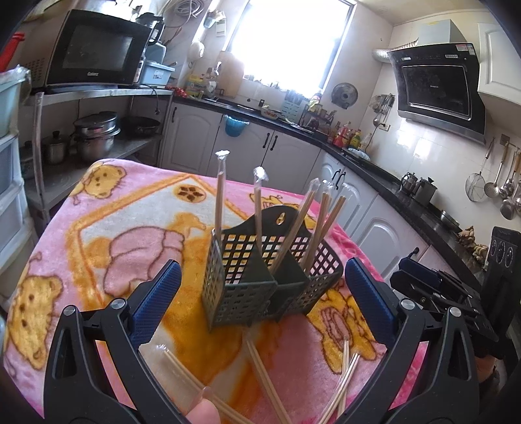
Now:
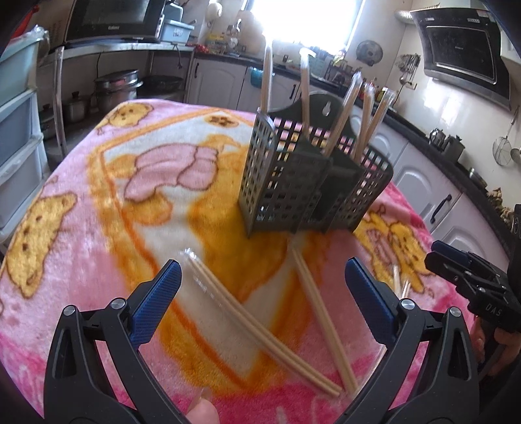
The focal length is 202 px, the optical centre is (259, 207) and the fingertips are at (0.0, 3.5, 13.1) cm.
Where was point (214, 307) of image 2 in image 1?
[186, 388]
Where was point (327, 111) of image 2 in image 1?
[281, 220]
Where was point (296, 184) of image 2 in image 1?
[246, 300]
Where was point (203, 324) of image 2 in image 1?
[179, 399]
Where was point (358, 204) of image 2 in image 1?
[308, 298]
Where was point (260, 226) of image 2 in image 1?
[219, 324]
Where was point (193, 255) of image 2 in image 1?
[166, 349]
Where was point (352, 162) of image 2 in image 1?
[300, 269]
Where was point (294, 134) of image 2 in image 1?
[247, 248]
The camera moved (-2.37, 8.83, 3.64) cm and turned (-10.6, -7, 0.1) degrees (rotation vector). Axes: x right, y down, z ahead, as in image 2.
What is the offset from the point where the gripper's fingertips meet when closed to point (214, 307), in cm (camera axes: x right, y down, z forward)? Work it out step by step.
Same point in image 1: (186, 388)
Lens distortion: too large to triangulate
Depth ≈ 15.3 cm
Right of the camera ≈ -3.9 cm
Down from the camera ≈ 8.5 cm
Offset = (right, down, depth) − fingertips = (-3.9, 8.5, 15.3) − (0.0, 3.5, 13.1) = (-3.9, 5.0, 2.2) cm
If I closed now, would that point be between the fingertips? no
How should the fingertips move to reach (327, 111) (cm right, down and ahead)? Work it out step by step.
Same point in image 1: (281, 220)
Lens distortion: too large to triangulate
Depth ≈ 21.8 cm
Right of the camera ≈ 8.3 cm
Down from the camera ≈ -11.9 cm
Offset = (right, down, depth) − fingertips = (8.3, -11.9, 21.8) − (0.0, 3.5, 13.1) = (8.3, -15.4, 8.7) cm
If I closed now, would that point be between the fingertips? no
